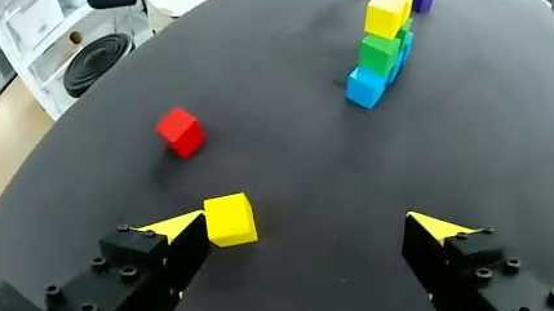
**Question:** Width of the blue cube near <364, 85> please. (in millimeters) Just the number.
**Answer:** 34

